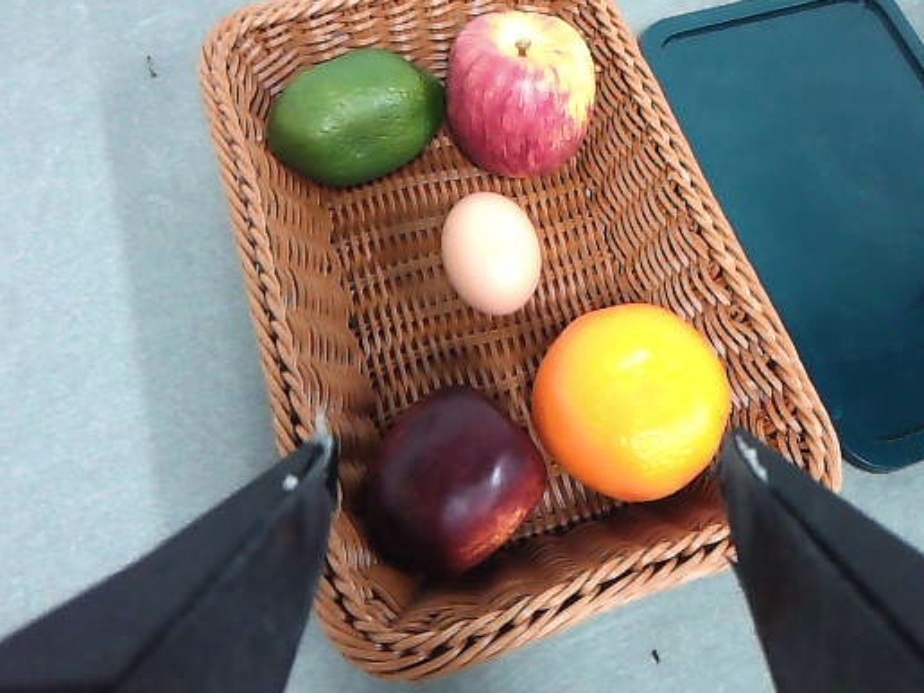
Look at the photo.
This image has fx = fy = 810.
1. With y measured upward from the image's bottom edge, is the y of the dark red apple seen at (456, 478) greater than the y of the egg seen at (492, 261)?
1) no 2) yes
1
2. Is the orange seen at (632, 392)'s pixel x-coordinate greater than half the image width?
1) yes 2) no
1
3. If I crop a thin strip at a time from the left side, which of the orange seen at (632, 392) or the egg seen at (492, 261) stays in the picture longer?
1) the orange 2) the egg
1
